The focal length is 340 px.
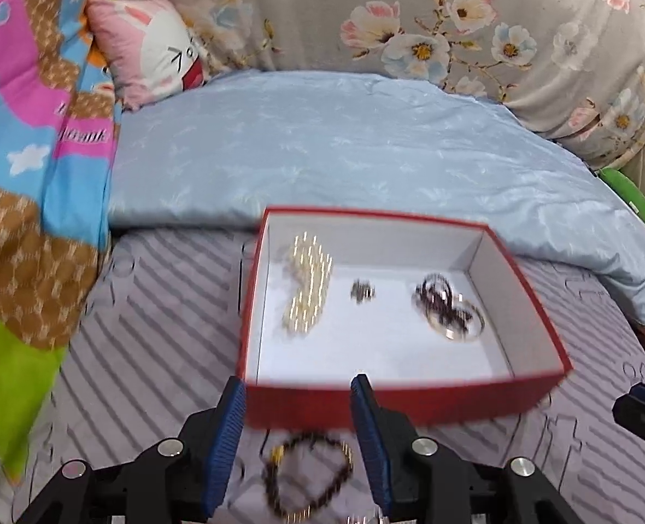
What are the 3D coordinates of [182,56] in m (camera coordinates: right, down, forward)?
(-0.360, -0.570, 0.734)

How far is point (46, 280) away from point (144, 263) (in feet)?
0.440

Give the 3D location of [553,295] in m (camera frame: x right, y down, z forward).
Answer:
(0.291, 0.033, 0.347)

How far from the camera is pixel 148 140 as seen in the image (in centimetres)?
49.3

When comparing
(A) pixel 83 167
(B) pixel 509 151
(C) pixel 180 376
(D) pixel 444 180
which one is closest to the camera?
(C) pixel 180 376

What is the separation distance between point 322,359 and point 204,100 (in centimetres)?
69.8

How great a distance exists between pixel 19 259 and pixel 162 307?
0.191 meters

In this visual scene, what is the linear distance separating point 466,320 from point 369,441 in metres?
0.245

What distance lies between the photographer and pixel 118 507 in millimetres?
52

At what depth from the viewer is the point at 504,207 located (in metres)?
0.434

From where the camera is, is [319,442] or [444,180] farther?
[444,180]

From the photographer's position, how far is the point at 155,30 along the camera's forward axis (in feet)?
2.039

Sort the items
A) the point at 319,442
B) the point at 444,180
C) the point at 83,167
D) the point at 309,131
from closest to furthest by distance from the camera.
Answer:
the point at 319,442
the point at 83,167
the point at 444,180
the point at 309,131

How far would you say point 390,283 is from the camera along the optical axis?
0.331m

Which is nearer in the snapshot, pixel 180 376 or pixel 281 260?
pixel 180 376

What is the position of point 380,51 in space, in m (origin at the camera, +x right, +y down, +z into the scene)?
(0.195, -0.673, 0.910)

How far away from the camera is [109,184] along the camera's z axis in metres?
0.364

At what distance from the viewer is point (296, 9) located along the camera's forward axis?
0.802m

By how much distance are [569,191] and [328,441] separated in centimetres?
72.1

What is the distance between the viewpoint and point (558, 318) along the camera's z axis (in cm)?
31.8

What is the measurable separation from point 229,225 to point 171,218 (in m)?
0.068

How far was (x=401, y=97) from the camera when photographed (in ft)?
2.887

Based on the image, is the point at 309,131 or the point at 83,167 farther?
the point at 309,131
